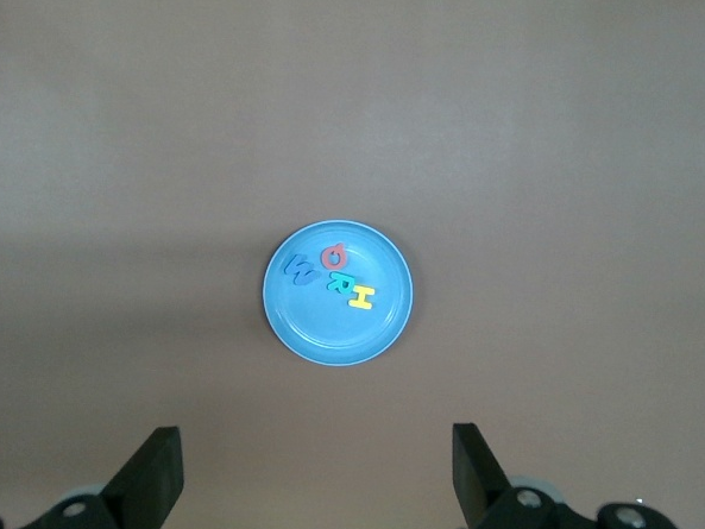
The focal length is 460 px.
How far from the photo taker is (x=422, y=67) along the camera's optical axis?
1.921 feet

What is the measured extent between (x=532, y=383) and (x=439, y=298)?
7.27 inches

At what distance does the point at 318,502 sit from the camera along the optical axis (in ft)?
2.216

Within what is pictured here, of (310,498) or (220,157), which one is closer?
(220,157)

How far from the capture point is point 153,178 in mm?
599

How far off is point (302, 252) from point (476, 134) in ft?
0.901

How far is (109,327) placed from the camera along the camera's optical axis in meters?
0.628

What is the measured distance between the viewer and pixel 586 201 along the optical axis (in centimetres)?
61.7

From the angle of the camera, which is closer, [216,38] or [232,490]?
[216,38]

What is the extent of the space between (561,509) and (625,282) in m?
0.628

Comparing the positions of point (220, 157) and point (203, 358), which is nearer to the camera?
point (220, 157)

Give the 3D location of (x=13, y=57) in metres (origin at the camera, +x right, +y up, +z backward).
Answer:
(-0.427, 0.261, -0.570)

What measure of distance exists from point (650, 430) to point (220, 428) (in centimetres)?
62.5

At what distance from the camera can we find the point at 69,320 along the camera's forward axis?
626mm

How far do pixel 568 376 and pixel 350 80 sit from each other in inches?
19.99

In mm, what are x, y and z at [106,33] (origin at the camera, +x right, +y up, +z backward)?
(-309, 290, -569)

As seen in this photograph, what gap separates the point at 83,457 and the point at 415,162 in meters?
0.628

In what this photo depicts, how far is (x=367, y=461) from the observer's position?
2.190ft

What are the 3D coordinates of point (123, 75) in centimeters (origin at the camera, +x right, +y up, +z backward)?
(-29.2, 24.1, -57.7)

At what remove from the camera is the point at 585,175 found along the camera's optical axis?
611mm

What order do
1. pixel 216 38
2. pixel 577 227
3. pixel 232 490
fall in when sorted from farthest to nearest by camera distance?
pixel 232 490
pixel 577 227
pixel 216 38

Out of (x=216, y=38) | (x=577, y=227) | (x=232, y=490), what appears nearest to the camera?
(x=216, y=38)

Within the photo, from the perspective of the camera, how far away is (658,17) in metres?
0.582
